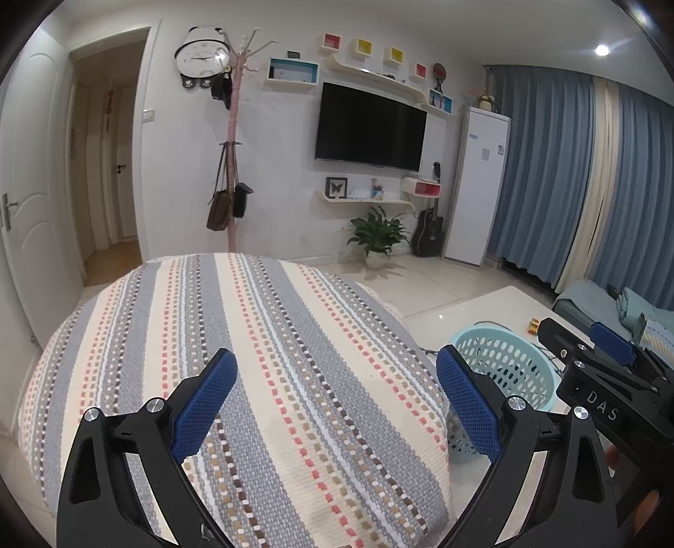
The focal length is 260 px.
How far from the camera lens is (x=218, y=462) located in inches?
6.39

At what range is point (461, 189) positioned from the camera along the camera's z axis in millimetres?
2261

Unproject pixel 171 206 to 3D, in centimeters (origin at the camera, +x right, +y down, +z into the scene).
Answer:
(-110.0, -45.5, 144.1)

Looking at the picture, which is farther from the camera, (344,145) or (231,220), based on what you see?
(344,145)

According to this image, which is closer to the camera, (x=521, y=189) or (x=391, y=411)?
(x=391, y=411)

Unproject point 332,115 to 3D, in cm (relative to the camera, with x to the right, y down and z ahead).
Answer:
(-2.9, -114.3, 163.1)

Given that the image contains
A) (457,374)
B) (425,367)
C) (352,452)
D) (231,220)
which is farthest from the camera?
(231,220)

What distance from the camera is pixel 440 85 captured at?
74.43 inches

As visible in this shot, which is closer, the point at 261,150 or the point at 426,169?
the point at 261,150

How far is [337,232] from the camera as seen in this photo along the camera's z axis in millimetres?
2135

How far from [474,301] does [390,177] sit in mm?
1445

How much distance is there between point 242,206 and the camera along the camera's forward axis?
4.806 ft

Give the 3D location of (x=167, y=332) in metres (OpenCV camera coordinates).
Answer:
(-0.231, 0.079, 0.295)

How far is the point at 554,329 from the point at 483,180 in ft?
8.39

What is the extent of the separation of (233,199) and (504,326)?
5.107 feet

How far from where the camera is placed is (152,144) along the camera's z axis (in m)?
1.20

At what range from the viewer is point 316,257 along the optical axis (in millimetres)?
2154

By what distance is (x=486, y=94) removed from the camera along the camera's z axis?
2.06m

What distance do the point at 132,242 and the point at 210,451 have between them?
3.07m

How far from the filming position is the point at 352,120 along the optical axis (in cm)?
171.0

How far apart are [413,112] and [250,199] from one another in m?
1.56

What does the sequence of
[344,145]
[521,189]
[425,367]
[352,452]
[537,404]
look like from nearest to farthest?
[352,452]
[425,367]
[537,404]
[344,145]
[521,189]

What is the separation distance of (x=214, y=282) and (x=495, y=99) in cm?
324.5
